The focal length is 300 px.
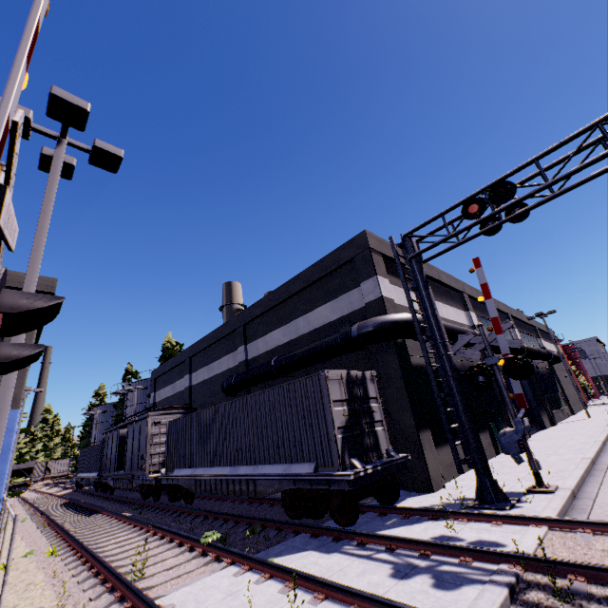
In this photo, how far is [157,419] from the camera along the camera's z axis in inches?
724

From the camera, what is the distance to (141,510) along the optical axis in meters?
16.0

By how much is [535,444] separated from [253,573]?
18235 mm

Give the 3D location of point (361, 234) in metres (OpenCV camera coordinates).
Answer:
(2.76, -3.35, 14.59)

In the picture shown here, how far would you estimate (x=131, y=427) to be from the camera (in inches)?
798

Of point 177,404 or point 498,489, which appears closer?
point 498,489

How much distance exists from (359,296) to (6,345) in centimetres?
1285

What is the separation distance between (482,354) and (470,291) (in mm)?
5243

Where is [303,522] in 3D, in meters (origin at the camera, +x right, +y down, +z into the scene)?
(-0.01, 6.80, 9.48)

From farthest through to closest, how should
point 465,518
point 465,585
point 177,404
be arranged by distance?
point 177,404 > point 465,518 > point 465,585

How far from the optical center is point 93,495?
26.0m

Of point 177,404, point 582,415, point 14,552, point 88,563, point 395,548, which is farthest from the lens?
point 582,415

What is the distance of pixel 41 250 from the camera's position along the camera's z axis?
239 inches

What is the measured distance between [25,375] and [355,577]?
14.4 meters

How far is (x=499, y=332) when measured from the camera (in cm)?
1032

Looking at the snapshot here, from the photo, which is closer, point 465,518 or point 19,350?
point 19,350

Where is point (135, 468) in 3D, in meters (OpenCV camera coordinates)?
(-10.22, 9.99, 18.42)

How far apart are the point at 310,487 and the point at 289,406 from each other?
2342 millimetres

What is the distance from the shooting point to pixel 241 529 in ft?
32.0

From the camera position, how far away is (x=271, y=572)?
6.14 metres

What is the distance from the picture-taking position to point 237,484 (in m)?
11.0

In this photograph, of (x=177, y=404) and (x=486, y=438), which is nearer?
(x=486, y=438)

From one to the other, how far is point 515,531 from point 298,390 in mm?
5976
